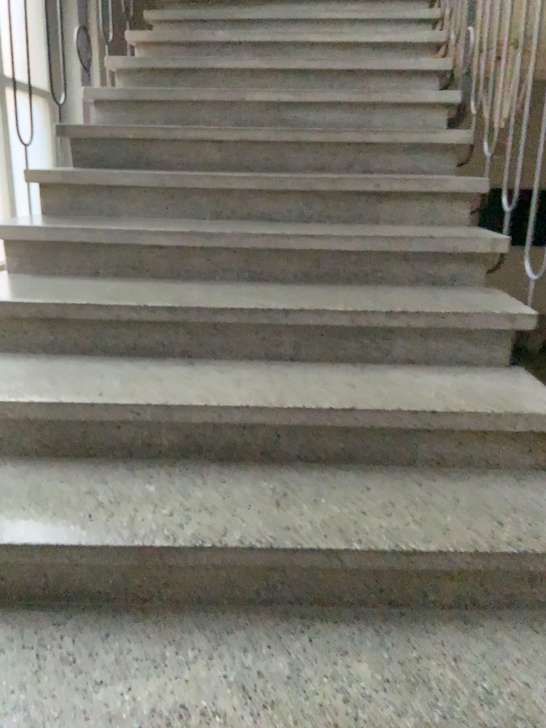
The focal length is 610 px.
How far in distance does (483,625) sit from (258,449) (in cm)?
60

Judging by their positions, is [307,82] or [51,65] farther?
[307,82]

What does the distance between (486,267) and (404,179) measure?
47 centimetres

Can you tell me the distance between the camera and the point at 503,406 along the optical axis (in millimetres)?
1406

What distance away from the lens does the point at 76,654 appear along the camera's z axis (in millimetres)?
1084

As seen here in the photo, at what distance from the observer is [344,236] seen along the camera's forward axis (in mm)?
1919

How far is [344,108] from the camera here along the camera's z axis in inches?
103

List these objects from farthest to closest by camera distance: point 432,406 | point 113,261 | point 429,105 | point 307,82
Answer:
point 307,82, point 429,105, point 113,261, point 432,406

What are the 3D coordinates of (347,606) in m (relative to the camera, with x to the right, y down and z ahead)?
(0.15, 0.50, 1.23)

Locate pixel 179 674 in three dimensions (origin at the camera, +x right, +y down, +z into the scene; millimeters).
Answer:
(-159, 546, 1048)

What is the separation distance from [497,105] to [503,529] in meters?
1.49

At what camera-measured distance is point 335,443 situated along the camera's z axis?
1442 millimetres

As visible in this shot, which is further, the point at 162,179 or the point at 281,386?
the point at 162,179

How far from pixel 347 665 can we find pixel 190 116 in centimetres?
222

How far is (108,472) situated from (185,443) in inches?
7.3

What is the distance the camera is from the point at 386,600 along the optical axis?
4.03ft

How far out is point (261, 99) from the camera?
8.87 ft

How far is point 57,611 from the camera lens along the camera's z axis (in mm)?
1194

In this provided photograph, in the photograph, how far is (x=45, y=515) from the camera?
48.3 inches

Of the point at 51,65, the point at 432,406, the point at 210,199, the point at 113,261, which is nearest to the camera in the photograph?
the point at 432,406

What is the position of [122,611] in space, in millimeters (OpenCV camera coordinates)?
(-294, 502, 1201)

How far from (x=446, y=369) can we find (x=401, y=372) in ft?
0.42
